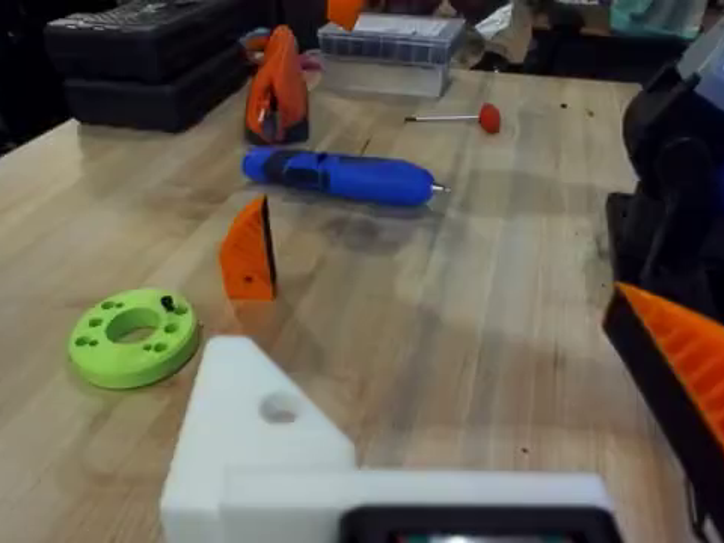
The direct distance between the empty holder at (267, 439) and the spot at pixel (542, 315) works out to 34.8 cm.
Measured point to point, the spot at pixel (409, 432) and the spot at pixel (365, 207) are 28.0 cm apart.
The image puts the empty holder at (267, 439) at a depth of 12.4 cm.
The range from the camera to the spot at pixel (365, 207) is 56.6 cm.
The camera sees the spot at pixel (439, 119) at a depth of 75.2 cm.
